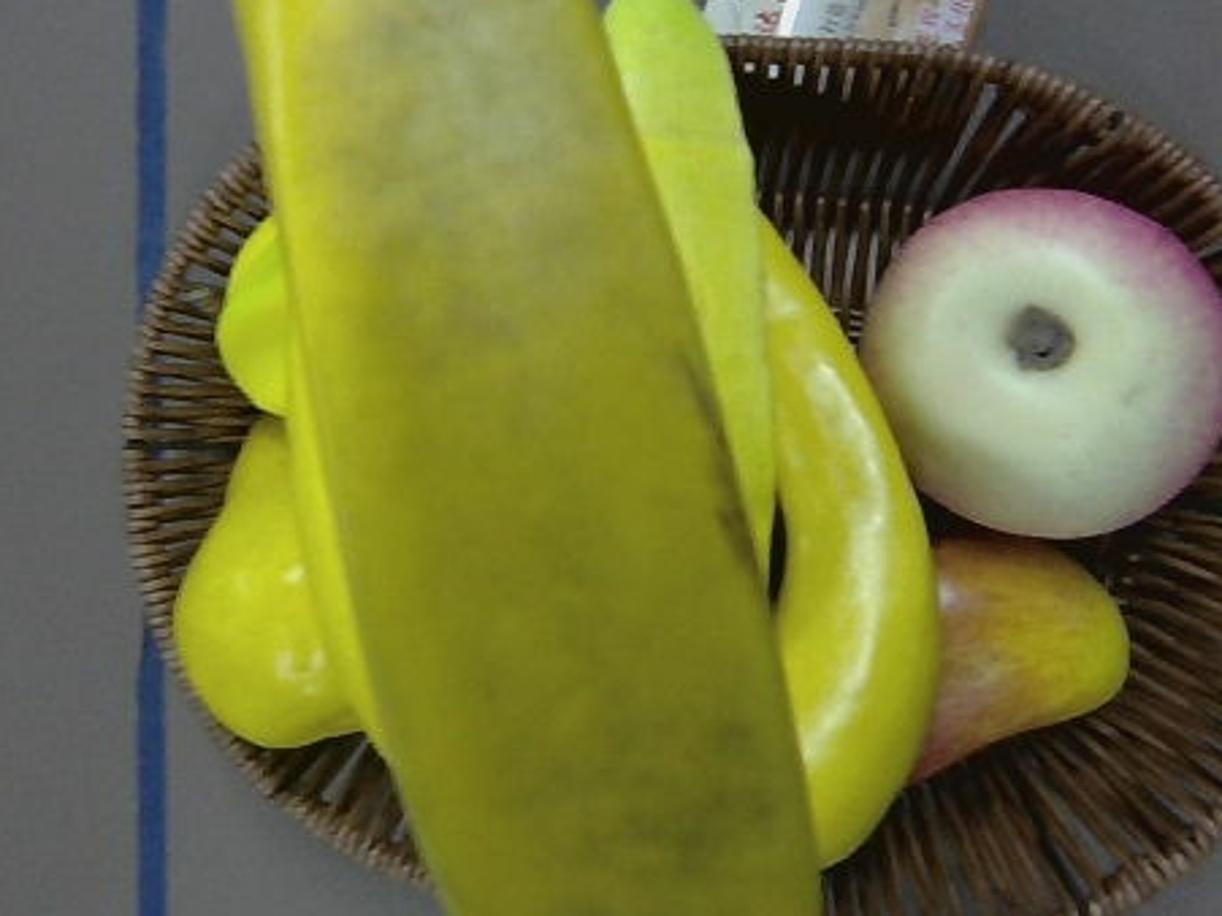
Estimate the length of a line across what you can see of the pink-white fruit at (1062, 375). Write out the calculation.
Real span: about 7.8 cm
Edge pixels: (984, 196), (1126, 521)
Apparent span = sqrt((1126 - 984)^2 + (521 - 196)^2) = 355 px
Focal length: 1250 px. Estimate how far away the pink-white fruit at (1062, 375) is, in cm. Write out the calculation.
Distance from the camera = focal length * real span / apparent span = 1250 * 7.8 / 355 = 27.5 cm
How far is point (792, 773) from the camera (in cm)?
13.2
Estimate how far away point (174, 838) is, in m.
0.399
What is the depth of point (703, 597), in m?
0.127
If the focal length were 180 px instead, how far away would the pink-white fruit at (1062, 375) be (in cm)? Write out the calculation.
Distance from the camera = focal length * real span / apparent span = 180 * 7.8 / 355 = 4.0 cm
